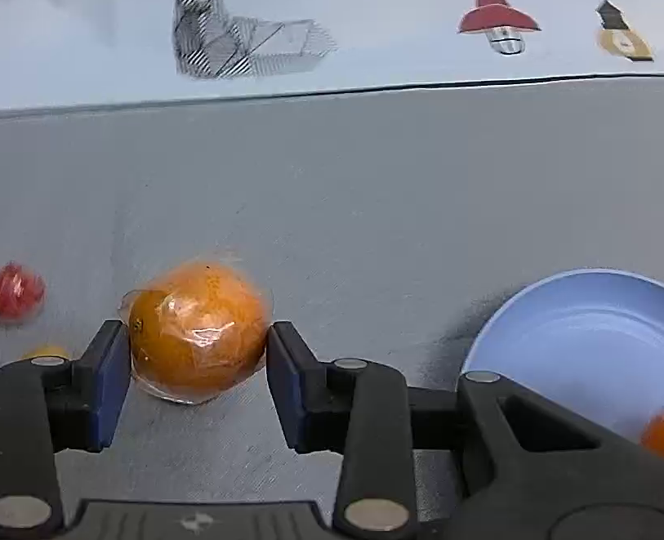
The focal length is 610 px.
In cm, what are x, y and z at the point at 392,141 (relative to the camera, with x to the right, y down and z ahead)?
(4.2, -8.5, 40.5)

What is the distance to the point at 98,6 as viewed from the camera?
434mm

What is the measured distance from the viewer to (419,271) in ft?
1.133

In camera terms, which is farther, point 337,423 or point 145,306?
point 145,306

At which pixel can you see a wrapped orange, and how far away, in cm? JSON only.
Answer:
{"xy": [199, 336], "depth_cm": 14.1}

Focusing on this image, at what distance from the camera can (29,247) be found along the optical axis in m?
0.322

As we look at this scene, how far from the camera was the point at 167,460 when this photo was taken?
10.44 inches

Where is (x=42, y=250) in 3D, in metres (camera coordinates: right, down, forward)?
(-0.165, -0.009, 0.323)

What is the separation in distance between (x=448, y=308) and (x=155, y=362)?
0.220 meters

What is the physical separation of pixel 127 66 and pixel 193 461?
0.302m

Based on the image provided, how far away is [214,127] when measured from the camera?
0.397 m

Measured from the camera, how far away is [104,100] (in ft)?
1.315

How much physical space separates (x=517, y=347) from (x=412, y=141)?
0.167 m

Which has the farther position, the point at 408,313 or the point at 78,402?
the point at 408,313

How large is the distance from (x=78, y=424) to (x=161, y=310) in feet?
0.165

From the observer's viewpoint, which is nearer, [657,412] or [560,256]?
[657,412]

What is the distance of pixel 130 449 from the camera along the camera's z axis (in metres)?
0.265

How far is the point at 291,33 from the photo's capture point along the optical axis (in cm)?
45.4
